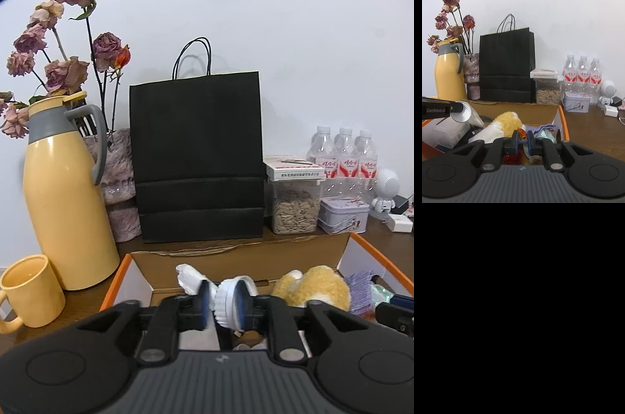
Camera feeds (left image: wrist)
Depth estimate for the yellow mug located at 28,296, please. approximately 24.1 centimeters
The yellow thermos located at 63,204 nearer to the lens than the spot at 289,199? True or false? true
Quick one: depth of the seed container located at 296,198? approximately 44.5 centimeters
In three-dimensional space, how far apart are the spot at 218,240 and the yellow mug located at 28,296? approximately 36.7 centimeters
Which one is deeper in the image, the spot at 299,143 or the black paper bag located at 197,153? the spot at 299,143
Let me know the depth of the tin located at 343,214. approximately 43.4 centimeters
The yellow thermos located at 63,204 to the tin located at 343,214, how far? approximately 51.5 centimeters
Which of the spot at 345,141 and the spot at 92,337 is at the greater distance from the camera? the spot at 345,141
